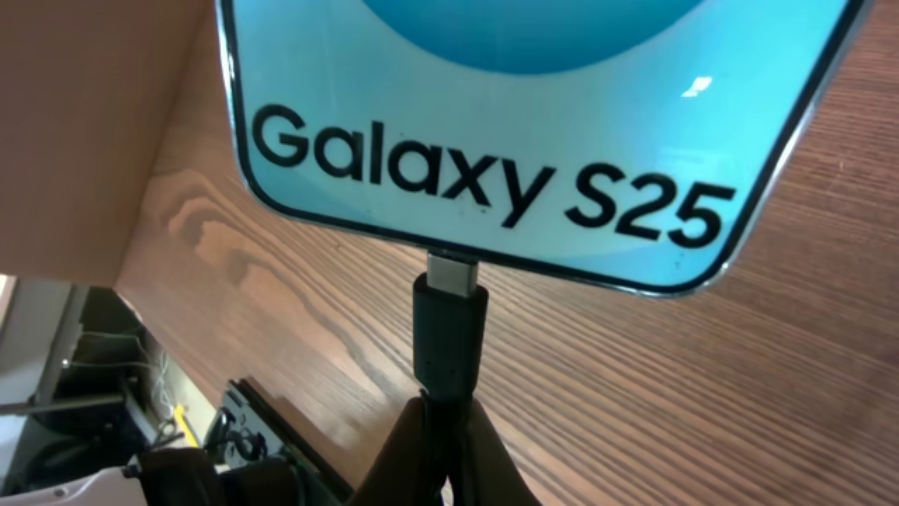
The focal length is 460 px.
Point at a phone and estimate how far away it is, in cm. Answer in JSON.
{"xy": [554, 138], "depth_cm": 5.7}
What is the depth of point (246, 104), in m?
0.064
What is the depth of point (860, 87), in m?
0.249
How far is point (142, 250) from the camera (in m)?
0.713
